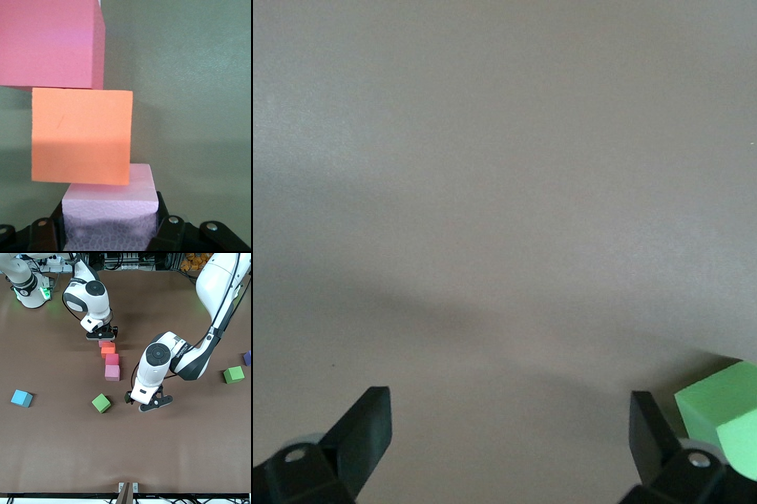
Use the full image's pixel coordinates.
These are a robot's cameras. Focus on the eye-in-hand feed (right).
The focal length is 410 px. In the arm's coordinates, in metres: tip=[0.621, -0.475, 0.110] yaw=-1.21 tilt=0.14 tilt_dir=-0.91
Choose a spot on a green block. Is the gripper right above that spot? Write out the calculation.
Green block: pixel (753, 429)
Spot straight below the gripper: (499, 340)
Offset right in the image: about 0.147 m
Offset up in the image: about -0.048 m
Image right, in the arm's axes = (cos(yaw), sin(yaw)) = (cos(-1.21), sin(-1.21)) = (0.353, -0.936)
Image up, in the arm's axes = (-sin(yaw), cos(yaw)) = (0.936, 0.353)
Move = offset right * image right + offset up * image up = 0.147 * (0.353, -0.936) + (-0.048) * (0.936, 0.353) = (0.007, -0.155) m
Goal = tip + move = (0.621, -0.475) + (0.007, -0.155) = (0.628, -0.630) m
Distance to move = sqrt(0.007^2 + (-0.155)^2) = 0.155 m
Lined up (within 0.02 m)? 0.155 >= 0.02, so no
